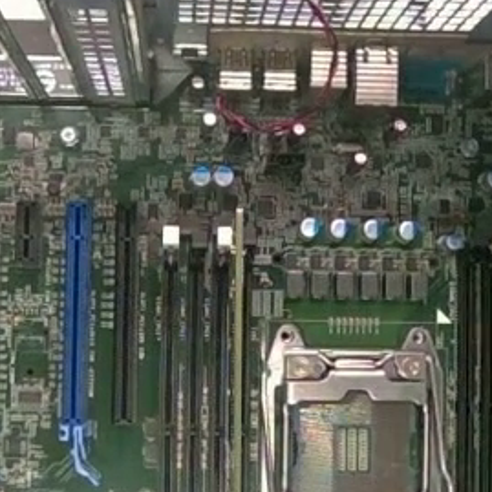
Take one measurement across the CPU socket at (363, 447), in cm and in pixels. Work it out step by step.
Physical span ≈ 7.7 cm
Edges: (262, 445), (443, 450)
Span in pixels = √((443 - 262)² + (450 - 445)²) = 181 px
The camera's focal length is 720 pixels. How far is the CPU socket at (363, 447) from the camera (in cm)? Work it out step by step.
Depth = focal length · physical span / span in pixels = 720 · 7.7 / 181 = 30.6 cm
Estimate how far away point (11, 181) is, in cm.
30.3
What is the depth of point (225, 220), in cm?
30.2
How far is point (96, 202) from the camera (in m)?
0.304
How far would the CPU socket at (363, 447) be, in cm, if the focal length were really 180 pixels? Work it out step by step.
Depth = focal length · physical span / span in pixels = 180 · 7.7 / 181 = 7.7 cm
